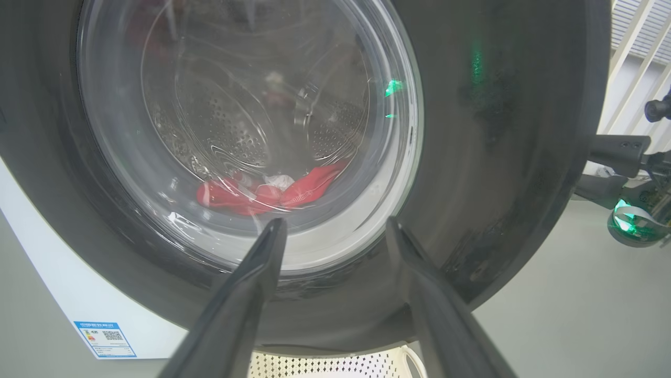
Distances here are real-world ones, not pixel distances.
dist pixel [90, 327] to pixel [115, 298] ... 99mm
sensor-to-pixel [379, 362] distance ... 473mm
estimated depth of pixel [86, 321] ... 389mm
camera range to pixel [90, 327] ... 399mm
